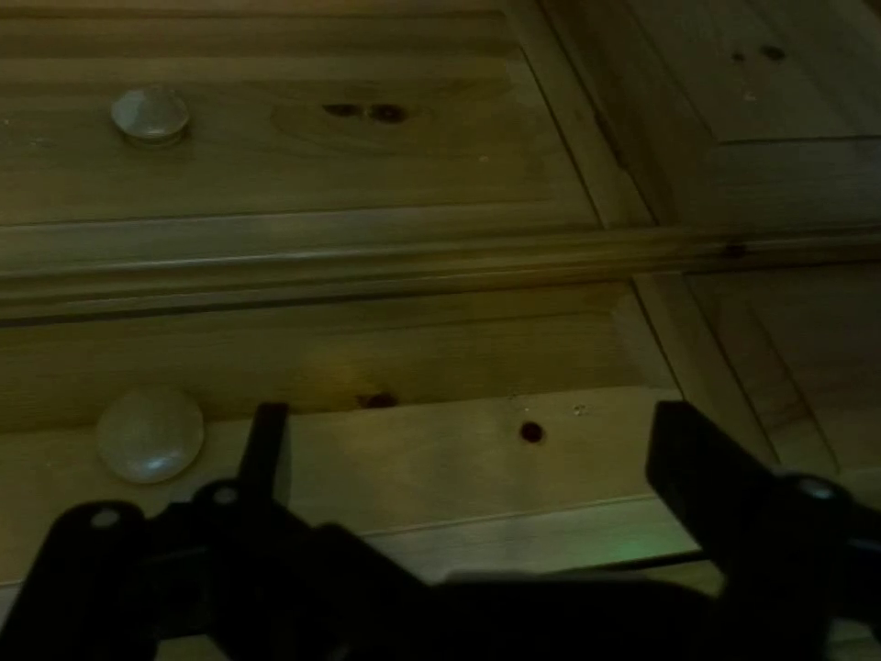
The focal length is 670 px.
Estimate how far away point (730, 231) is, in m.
0.402
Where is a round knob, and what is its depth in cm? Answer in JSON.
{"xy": [150, 430], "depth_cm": 28.2}
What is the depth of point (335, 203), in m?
0.387
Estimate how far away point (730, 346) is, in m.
0.366
